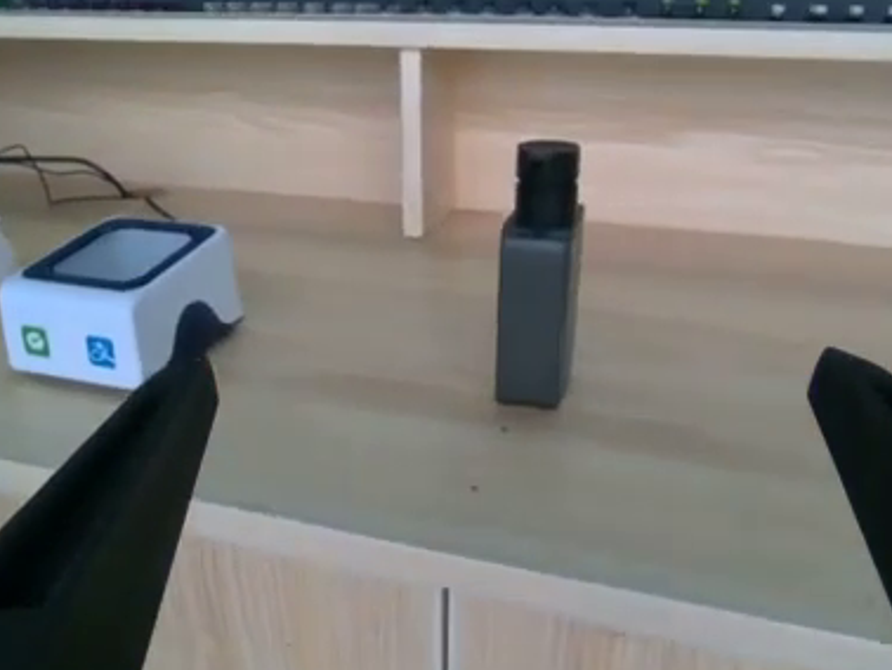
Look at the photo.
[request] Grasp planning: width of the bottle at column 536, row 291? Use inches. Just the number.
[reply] 1.5
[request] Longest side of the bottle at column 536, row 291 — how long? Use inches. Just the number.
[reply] 5.1
